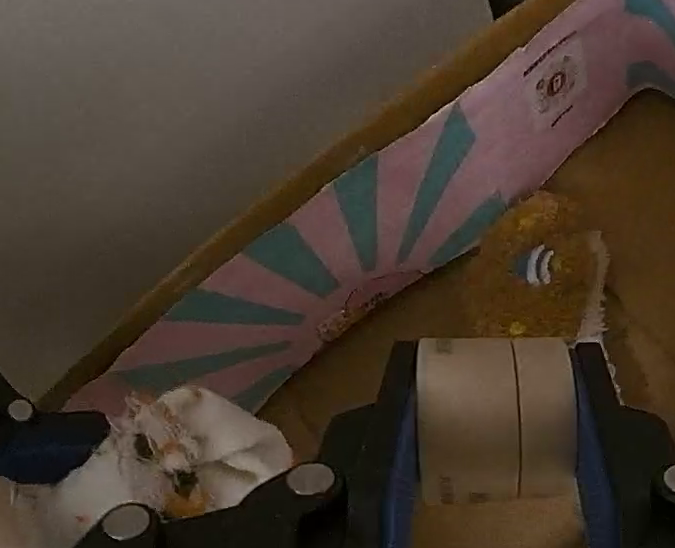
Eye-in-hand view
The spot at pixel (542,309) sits 23 centimeters from the camera.
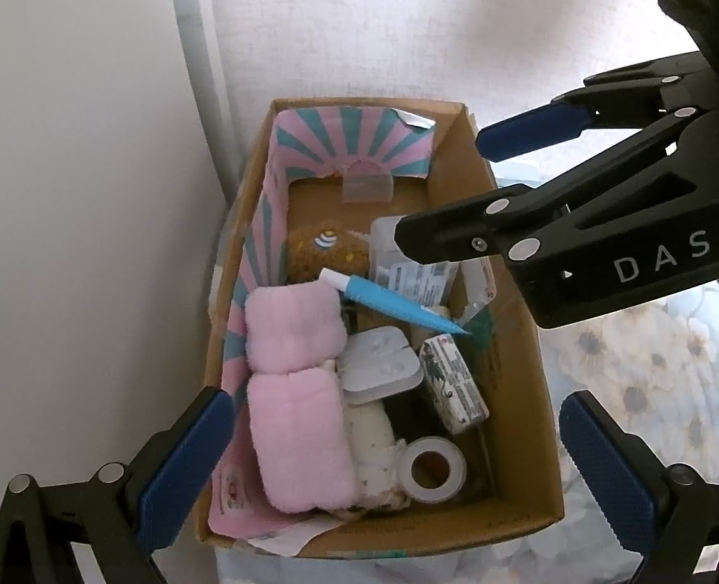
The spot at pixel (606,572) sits 22 centimeters from the camera.
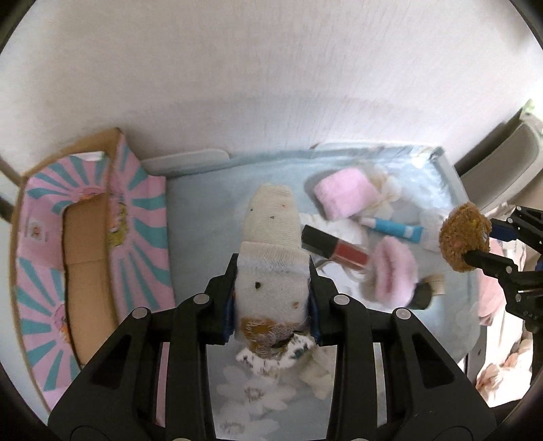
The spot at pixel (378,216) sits 26 centimeters from the camera.
